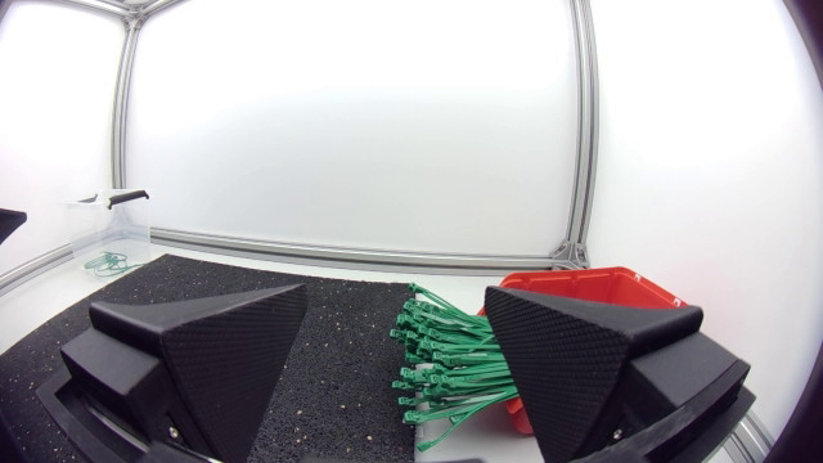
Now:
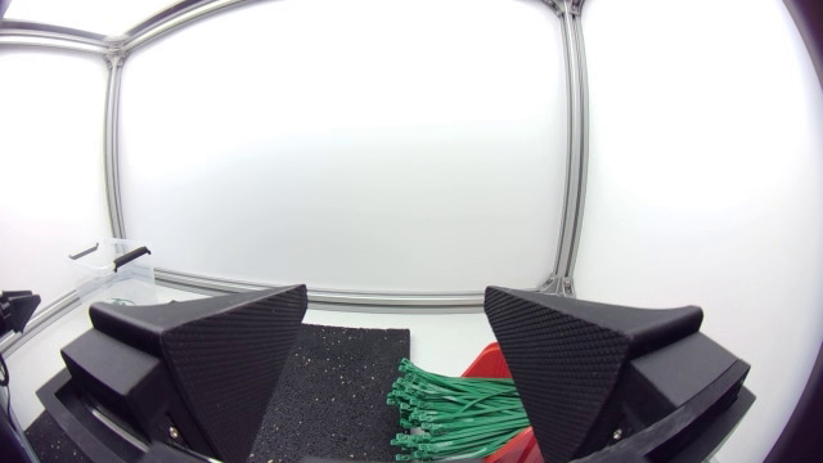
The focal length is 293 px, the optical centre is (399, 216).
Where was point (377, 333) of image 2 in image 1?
[380, 286]
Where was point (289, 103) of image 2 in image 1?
[304, 56]
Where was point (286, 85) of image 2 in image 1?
[301, 40]
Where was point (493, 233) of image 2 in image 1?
[504, 192]
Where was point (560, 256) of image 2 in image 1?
[572, 223]
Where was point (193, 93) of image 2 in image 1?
[208, 49]
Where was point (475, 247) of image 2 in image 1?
[485, 206]
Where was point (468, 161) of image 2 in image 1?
[480, 117]
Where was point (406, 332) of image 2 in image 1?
[412, 286]
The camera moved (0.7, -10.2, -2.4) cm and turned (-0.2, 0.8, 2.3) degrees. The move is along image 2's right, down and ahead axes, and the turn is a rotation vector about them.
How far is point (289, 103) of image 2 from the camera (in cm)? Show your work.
In image 1: (304, 56)
Lens distortion: too large to triangulate
Depth ≈ 58.3 cm
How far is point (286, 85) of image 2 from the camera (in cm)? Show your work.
In image 1: (301, 40)
Lens distortion: too large to triangulate
Depth ≈ 57.3 cm
